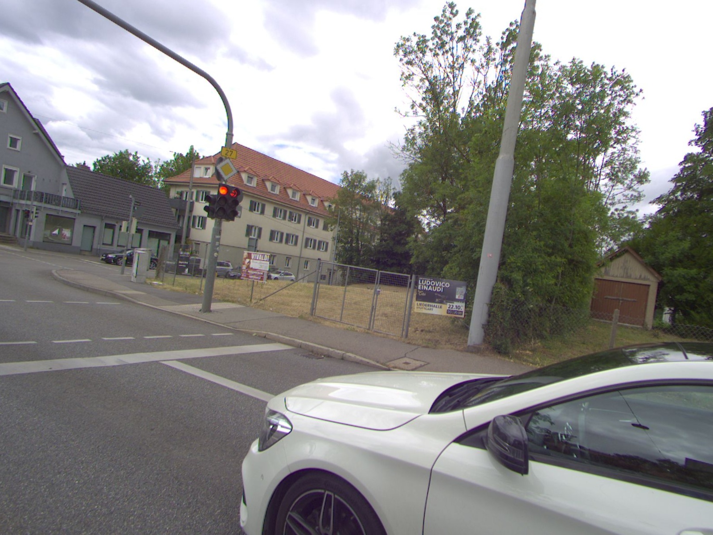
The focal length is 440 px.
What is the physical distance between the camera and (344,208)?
43389mm

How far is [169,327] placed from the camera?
30.1 ft

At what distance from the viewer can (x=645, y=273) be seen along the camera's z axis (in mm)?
20459

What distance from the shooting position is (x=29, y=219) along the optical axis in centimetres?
3316

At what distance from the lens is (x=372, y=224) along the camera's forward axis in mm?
43459

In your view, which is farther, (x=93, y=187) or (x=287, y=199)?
(x=287, y=199)

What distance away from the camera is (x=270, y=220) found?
5570 centimetres

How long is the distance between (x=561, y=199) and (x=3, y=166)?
4247 centimetres

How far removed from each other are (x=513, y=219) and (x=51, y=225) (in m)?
42.4

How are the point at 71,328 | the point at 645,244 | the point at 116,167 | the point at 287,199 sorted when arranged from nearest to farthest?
1. the point at 71,328
2. the point at 645,244
3. the point at 116,167
4. the point at 287,199

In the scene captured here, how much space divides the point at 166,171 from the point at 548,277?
59.1 m

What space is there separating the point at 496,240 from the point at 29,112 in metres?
42.5

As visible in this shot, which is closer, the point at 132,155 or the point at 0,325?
the point at 0,325

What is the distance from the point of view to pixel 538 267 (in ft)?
32.5

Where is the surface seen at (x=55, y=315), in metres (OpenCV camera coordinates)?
(-5.84, 0.91, 8.96)

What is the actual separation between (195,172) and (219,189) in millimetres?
5501

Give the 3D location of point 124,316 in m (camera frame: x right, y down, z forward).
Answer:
(-5.02, 1.03, 9.89)

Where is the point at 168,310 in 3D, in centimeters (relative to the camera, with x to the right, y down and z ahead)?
(-480, 107, 1160)

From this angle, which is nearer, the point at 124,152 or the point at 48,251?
the point at 48,251

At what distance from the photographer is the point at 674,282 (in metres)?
19.3

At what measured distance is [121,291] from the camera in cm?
1363

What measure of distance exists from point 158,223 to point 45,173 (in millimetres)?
9416

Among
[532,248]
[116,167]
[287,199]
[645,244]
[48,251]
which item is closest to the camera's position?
[532,248]
